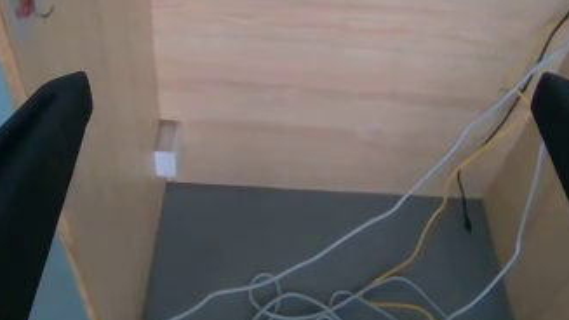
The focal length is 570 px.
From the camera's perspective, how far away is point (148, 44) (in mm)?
984

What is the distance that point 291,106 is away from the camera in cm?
116.6

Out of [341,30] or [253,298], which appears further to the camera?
[253,298]

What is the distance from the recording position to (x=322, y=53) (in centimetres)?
106.2

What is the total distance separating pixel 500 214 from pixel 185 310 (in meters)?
0.699

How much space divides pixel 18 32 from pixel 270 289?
0.879 m

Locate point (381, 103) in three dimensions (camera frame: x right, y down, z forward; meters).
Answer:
(0.196, -0.113, 1.165)

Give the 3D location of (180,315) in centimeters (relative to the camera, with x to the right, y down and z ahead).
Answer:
(-20.3, 30.4, 118.3)

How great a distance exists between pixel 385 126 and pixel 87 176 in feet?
2.263

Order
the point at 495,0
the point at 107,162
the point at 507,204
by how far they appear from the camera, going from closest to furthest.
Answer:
the point at 107,162 → the point at 495,0 → the point at 507,204

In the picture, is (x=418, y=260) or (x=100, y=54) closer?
(x=100, y=54)

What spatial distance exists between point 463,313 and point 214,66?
713mm

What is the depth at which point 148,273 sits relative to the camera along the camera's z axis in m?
1.202

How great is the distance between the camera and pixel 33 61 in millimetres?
496

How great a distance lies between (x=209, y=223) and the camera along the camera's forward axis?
1.306m

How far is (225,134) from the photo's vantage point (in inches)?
48.39

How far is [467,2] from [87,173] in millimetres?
675

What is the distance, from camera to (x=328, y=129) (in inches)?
47.96

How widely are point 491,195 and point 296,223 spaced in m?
0.443

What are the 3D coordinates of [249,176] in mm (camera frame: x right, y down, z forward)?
(-75, 36, 1336)

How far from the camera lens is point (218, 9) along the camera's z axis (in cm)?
98.7

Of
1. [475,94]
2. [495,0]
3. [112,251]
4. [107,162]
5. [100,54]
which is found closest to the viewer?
[100,54]

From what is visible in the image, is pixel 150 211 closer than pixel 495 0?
No
